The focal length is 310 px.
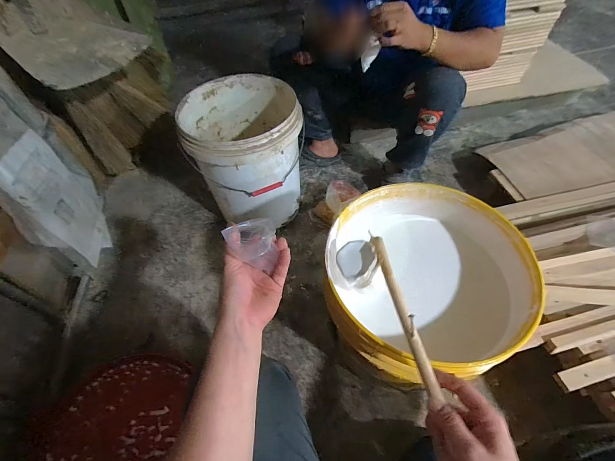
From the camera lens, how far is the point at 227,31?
1801 millimetres

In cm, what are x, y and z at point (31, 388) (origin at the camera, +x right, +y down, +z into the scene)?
(-53.9, 30.8, 59.6)

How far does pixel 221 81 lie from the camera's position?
0.86 meters

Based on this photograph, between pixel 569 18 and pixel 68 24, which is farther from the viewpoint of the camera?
pixel 569 18

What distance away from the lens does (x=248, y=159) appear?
707mm

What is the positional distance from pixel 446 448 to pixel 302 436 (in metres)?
0.17

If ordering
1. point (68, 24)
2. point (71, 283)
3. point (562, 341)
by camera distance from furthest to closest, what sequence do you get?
point (68, 24)
point (71, 283)
point (562, 341)

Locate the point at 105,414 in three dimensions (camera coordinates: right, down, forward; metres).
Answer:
(-0.411, 0.375, 0.620)

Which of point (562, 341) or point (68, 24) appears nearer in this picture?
point (562, 341)

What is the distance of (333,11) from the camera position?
2.825ft

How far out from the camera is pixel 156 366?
2.307ft

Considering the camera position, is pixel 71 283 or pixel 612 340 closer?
pixel 612 340

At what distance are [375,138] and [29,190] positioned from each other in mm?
1070

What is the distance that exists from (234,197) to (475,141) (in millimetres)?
948

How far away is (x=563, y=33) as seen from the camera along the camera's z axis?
1.69 meters

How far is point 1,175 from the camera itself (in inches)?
23.75

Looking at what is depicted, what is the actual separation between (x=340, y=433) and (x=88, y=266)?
2.325 feet

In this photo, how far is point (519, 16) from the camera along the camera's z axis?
951mm

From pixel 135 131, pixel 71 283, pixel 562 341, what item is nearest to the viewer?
pixel 562 341

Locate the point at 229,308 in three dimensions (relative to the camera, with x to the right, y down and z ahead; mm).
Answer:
(-86, 86, 336)

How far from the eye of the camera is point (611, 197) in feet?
2.55

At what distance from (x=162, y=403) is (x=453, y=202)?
73.7cm

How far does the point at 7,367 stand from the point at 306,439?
605 mm
